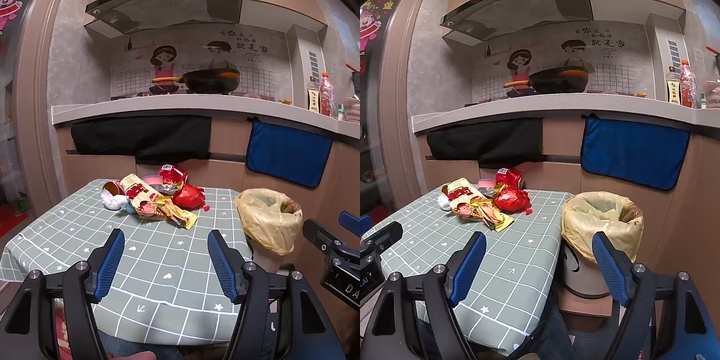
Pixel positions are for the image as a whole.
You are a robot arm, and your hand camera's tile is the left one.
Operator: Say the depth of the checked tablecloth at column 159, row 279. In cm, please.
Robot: Roughly 26 cm.
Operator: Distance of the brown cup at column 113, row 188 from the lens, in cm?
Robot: Roughly 50 cm.
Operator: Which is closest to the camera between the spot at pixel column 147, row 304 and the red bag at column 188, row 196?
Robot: The spot at pixel column 147, row 304.
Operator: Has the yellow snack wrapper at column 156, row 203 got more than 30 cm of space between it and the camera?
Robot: Yes.
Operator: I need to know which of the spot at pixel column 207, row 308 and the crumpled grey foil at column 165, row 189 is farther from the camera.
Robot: The crumpled grey foil at column 165, row 189.
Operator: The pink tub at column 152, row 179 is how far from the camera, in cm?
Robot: Roughly 56 cm.
